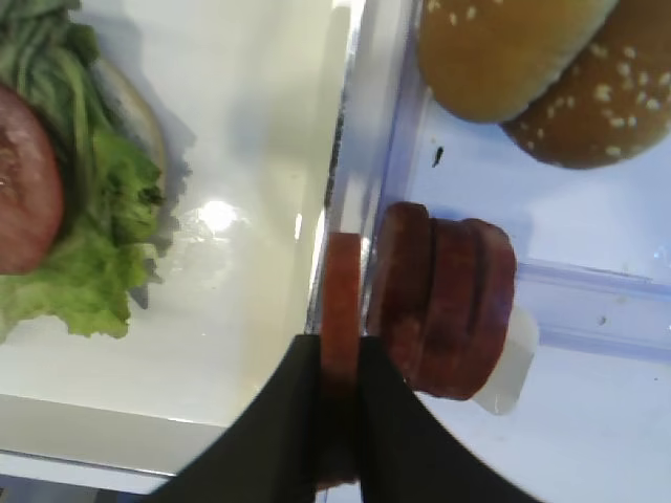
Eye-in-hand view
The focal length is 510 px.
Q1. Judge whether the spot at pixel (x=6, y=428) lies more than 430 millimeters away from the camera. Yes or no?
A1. no

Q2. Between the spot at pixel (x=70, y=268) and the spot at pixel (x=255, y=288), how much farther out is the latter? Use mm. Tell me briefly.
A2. Just about 37 millimeters.

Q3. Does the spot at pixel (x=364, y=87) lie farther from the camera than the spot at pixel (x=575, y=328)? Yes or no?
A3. no

